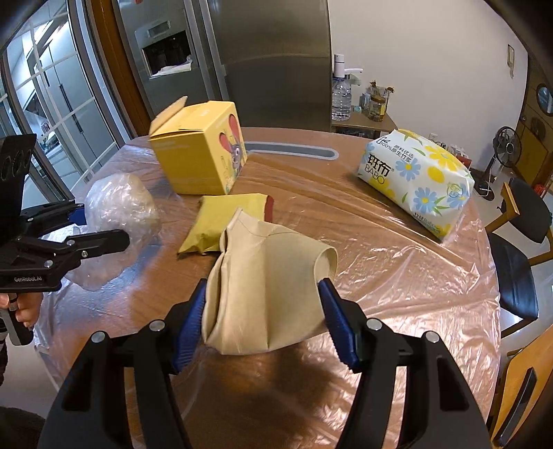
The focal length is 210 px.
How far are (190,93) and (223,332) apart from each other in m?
0.99

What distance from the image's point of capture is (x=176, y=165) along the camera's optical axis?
0.20 meters

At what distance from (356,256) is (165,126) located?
0.732 ft

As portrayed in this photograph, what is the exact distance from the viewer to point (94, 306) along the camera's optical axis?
0.545ft

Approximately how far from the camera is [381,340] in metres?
0.06

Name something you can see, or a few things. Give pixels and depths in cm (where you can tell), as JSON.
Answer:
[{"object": "round wooden table", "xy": [380, 276], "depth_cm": 15.4}, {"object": "tan paper bag", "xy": [273, 276], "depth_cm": 11.2}, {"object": "steel fridge", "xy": [270, 62], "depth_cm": 62.6}, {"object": "flat yellow packet", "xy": [225, 221]}, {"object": "yellow cardboard box", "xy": [200, 162], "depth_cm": 19.5}, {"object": "flowered tissue pack", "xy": [418, 176], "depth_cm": 16.0}]

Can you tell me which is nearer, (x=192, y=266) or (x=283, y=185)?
(x=192, y=266)

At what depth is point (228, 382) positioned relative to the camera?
12.2 centimetres

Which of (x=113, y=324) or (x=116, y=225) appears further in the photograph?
(x=113, y=324)

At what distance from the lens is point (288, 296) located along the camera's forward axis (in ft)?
0.32

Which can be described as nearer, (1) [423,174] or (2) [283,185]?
(1) [423,174]

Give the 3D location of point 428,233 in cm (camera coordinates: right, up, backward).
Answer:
(16.3, -0.1, -16.9)

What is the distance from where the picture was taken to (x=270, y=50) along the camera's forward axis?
1.907 feet

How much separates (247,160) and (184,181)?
0.295ft

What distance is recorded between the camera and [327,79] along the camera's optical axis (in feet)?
2.16

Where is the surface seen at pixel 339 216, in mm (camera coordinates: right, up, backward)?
(71, 16, -195)

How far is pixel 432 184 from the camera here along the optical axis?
15.2 centimetres
